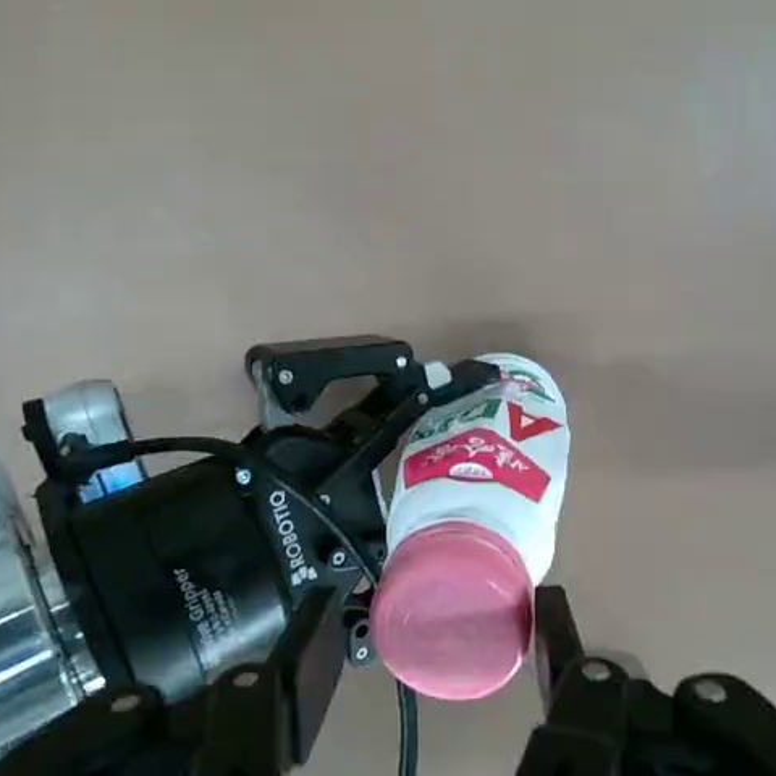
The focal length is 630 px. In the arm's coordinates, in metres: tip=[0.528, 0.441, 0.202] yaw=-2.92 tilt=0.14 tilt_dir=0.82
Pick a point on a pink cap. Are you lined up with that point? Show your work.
Pink cap: at (455, 611)
Where the gripper would land: (441, 610)
Error right in the image ≈ 0.004 m
Error up in the image ≈ 0.003 m
Image right, in the arm's axes = (cos(yaw), sin(yaw)) = (cos(-2.92), sin(-2.92)) = (-0.976, -0.220)
Image up, in the arm's axes = (-sin(yaw), cos(yaw)) = (0.220, -0.976)
Move = error right · image right + error up · image up = 0.004 · (-0.976, -0.220) + 0.003 · (0.220, -0.976) = (-0.003, -0.004) m
Target = tip + move = (0.528, 0.441) + (-0.003, -0.004) = (0.525, 0.437) m
Length of the move = √((-0.003)² + (-0.004)²) = 0.005 m
Lined up (within 0.02 m)? 0.005 < 0.02, so yes
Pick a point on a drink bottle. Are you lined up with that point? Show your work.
Drink bottle: at (482, 459)
Where the gripper would land: (441, 610)
Error right in the image ≈ 0.006 m
Error up in the image ≈ 0.025 m
Image right, in the arm's axes = (cos(yaw), sin(yaw)) = (cos(-2.92), sin(-2.92)) = (-0.976, -0.220)
Image up, in the arm's axes = (-sin(yaw), cos(yaw)) = (0.220, -0.976)
Move = error right · image right + error up · image up = 0.006 · (-0.976, -0.220) + 0.025 · (0.220, -0.976) = (0.000, -0.026) m
Target = tip + move = (0.528, 0.441) + (0.000, -0.026) = (0.528, 0.415) m
Length of the move = √(0.000² + (-0.026)²) = 0.026 m
Lined up (within 0.02 m)? 0.026 ≥ 0.02, so no
